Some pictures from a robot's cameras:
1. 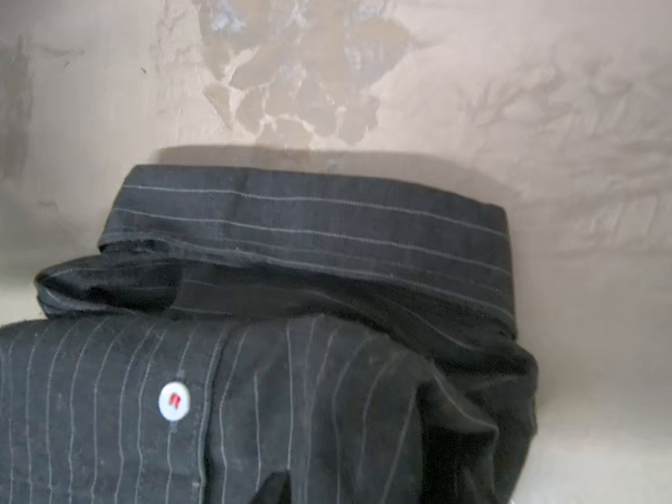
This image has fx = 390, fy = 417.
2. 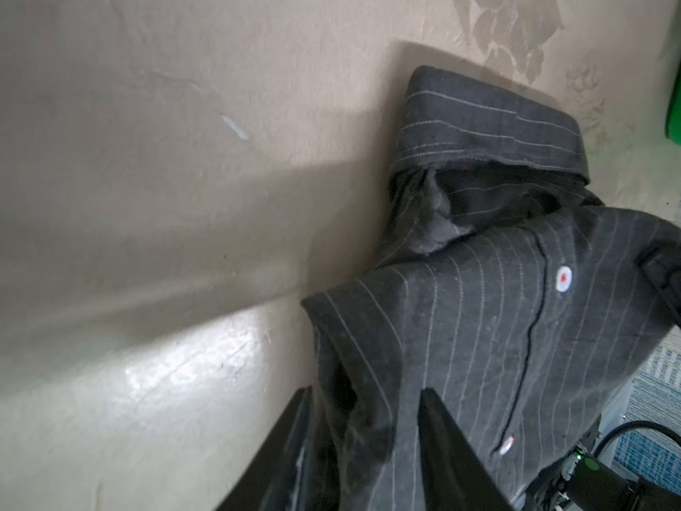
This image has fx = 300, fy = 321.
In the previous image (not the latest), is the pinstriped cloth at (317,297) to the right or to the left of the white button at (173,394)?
Right.
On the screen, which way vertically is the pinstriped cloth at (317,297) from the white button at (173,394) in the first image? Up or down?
Up.
